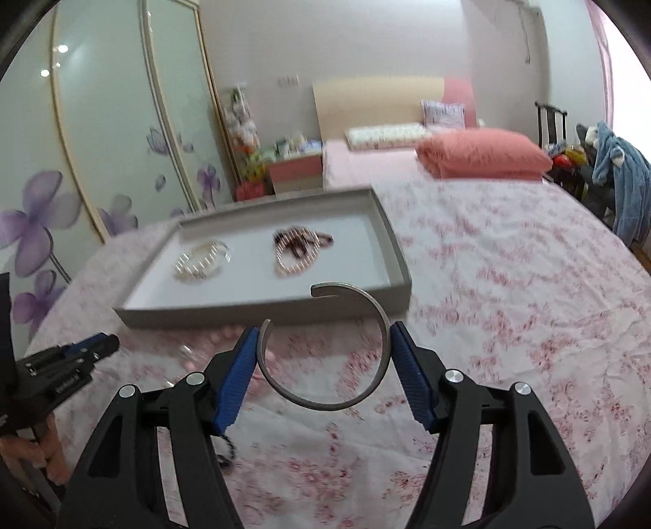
Operator: checking depth order, the spot at (276, 223) or the spot at (412, 136) nearer the camera?
Robot: spot at (276, 223)
Operator: From where this photo was taken, how far away is the spot at (414, 382), in cm?
Robot: 7.9
Operator: Determine whether the spot at (230, 109) is positioned at a distance of less than 100 cm from the camera. (yes/no)
Robot: No
Operator: What is the depth value of the spot at (172, 308), in cm?
Robot: 20.2
Operator: So how far away from us is the spot at (272, 402) in this picture, in cm?
Robot: 15.9
Operator: Estimate depth: the spot at (415, 269). Report lengths in cm.
Robot: 24.5
